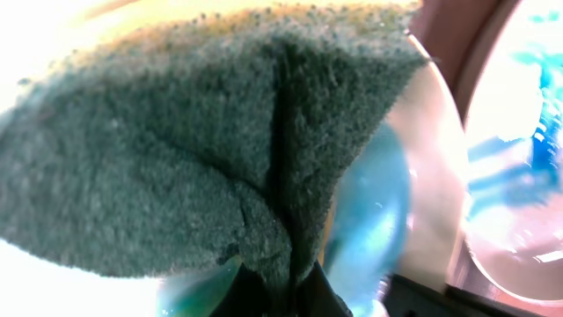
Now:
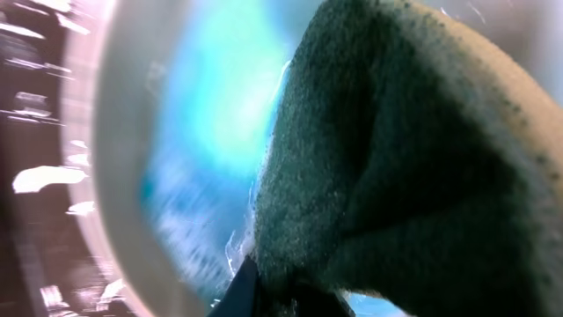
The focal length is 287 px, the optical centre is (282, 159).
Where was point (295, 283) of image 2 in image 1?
on the gripper
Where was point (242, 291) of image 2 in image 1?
on the gripper
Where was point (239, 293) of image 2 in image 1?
on the gripper
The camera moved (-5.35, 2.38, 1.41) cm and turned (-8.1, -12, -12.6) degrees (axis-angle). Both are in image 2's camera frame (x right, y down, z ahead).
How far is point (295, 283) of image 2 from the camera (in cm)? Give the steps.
Match in image 1: it moves with the camera, so can't triangulate
Depth ≈ 7.1 cm
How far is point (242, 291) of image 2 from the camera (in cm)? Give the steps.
Match in image 1: it moves with the camera, so can't triangulate
Depth ≈ 6.5 cm
